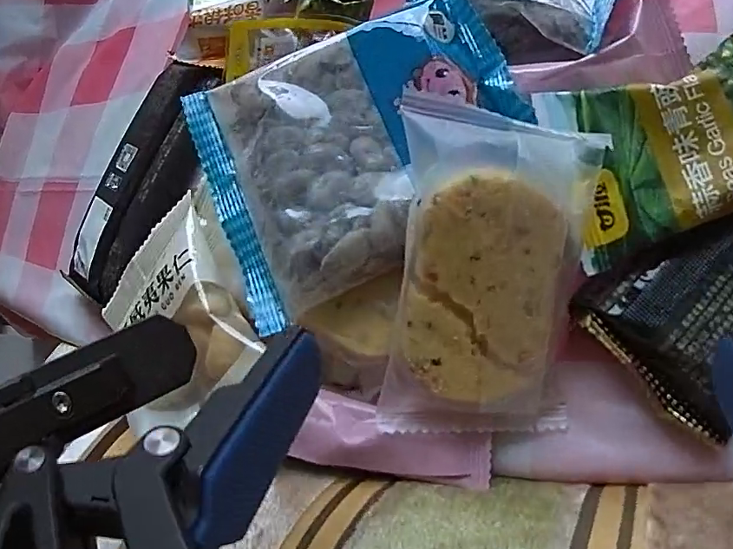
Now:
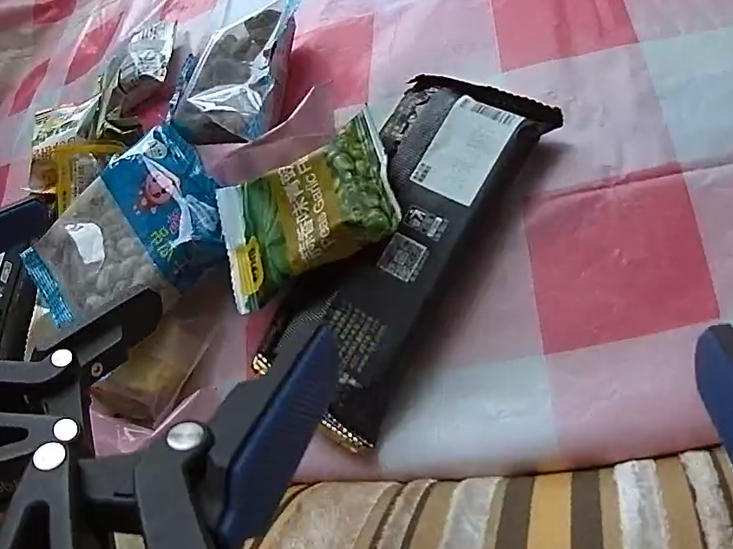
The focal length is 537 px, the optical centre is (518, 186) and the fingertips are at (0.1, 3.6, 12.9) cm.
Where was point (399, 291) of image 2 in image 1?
out of view
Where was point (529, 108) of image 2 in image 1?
out of view
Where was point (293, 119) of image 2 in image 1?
[637, 33]
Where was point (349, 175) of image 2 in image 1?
out of view
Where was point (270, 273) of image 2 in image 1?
[640, 223]
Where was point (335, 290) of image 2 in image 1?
[709, 252]
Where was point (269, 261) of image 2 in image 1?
[637, 207]
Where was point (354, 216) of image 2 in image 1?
out of view
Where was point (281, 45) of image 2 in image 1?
out of view
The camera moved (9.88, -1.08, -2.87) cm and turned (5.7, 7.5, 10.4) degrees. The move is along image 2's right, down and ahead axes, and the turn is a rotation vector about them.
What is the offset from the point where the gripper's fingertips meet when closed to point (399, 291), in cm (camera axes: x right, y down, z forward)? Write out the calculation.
Same point in image 1: out of view, so can't triangulate
Estimated depth ≈ 16.2 cm
Right of the camera ≈ -3.7 cm
Down from the camera ≈ 3.3 cm
Offset = (right, down, depth) - fingertips = (-3.7, 3.3, 16.2) - (0.1, 3.6, 12.9) = (-3.8, -0.3, 3.3) cm
Would closing now pinch that exact spot? no
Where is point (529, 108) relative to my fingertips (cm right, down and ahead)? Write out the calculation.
Same point in image 1: out of view, so can't triangulate
Estimated depth ≈ 18.2 cm
Right of the camera = (x - centre x) × depth / focal length = (529 - 518) × 18.2 / 537 = 0.4 cm
Down from the camera = (y - centre y) × depth / focal length = (108 - 186) × 18.2 / 537 = -2.6 cm
Offset = (right, down, depth) - fingertips = (0.4, -2.6, 18.2) - (0.1, 3.6, 12.9) = (0.3, -6.2, 5.3) cm
Would closing now pinch that exact spot? no
